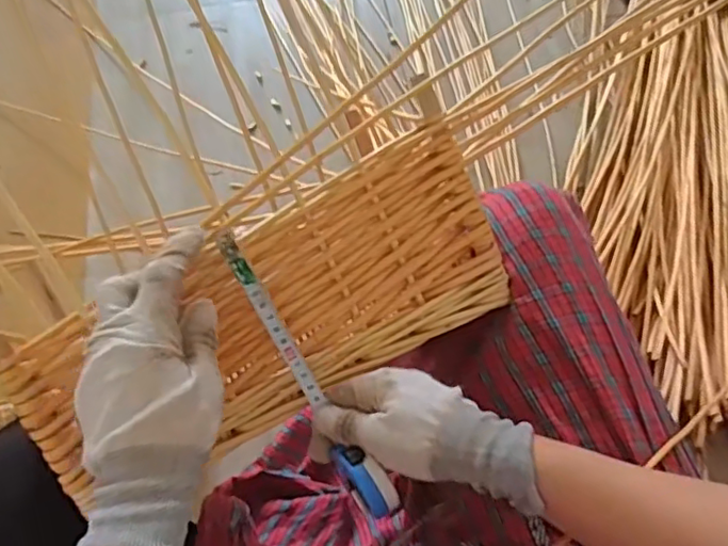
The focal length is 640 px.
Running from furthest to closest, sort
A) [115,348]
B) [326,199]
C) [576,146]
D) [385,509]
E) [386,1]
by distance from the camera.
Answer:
1. [386,1]
2. [576,146]
3. [326,199]
4. [385,509]
5. [115,348]

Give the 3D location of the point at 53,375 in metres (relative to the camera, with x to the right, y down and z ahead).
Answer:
(-0.213, 0.071, 0.443)

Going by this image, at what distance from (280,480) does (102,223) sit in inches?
23.53

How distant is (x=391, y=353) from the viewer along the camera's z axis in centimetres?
51.1

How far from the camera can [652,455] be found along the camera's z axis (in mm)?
477

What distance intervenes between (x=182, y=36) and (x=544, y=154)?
2.444ft

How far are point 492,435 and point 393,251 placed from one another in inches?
6.63

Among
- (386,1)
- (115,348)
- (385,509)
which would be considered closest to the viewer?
(115,348)

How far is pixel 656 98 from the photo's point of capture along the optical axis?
3.432ft

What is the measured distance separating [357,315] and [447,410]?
0.117 metres

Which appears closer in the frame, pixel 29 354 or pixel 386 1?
pixel 29 354

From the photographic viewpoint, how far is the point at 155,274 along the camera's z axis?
1.272 ft

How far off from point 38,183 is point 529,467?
1.046 m

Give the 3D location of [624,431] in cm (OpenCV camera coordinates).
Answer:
(19.4, 11.8, 47.4)

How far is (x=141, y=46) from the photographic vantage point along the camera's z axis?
1229 mm

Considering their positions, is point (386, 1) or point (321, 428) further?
point (386, 1)

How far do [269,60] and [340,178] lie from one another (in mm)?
892

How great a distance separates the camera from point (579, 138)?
1105 mm

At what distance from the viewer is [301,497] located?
2.540 ft

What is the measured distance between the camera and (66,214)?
43.40 inches

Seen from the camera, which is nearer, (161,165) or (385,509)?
(385,509)

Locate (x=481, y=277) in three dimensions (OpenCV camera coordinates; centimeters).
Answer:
(9.7, 0.4, 52.4)

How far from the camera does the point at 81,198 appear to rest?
1.130 meters
